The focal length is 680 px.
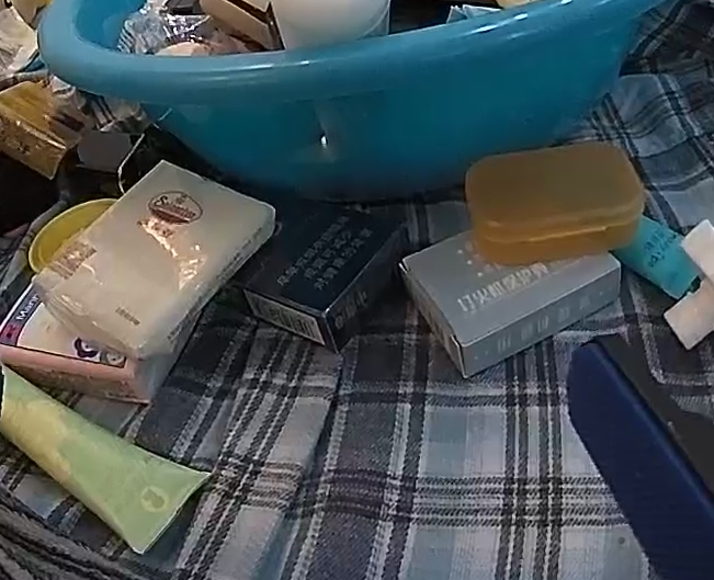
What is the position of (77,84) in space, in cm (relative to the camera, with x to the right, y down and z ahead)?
(-10.7, -7.6, 23.4)

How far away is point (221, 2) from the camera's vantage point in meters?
0.28

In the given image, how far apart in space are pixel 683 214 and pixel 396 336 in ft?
0.41

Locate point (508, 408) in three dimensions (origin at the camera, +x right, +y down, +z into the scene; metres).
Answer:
(0.048, 0.038, 0.208)

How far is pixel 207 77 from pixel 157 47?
0.360 ft

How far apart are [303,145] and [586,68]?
0.11 meters

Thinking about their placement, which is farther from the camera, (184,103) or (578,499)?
(184,103)

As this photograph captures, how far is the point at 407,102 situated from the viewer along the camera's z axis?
212 mm

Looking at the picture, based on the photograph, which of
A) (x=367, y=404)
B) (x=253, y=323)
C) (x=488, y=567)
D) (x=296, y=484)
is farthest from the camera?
(x=253, y=323)

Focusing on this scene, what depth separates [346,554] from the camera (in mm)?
181

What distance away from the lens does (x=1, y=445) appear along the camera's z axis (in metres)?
0.22

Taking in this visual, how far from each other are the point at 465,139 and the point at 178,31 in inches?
5.93

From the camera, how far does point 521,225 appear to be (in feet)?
0.71

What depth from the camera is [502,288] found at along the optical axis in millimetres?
218

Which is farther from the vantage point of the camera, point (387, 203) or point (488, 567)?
point (387, 203)

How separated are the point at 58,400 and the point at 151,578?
0.299ft

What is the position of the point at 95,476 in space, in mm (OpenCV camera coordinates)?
(-80, 62, 198)

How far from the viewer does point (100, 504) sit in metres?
0.19

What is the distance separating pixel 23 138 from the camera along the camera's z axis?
0.31 m

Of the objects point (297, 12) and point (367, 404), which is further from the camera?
point (367, 404)

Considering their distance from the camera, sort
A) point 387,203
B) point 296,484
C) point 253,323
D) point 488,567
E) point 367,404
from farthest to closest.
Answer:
point 387,203
point 253,323
point 367,404
point 296,484
point 488,567

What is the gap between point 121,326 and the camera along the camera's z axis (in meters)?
0.21

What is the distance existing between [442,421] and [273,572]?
70mm
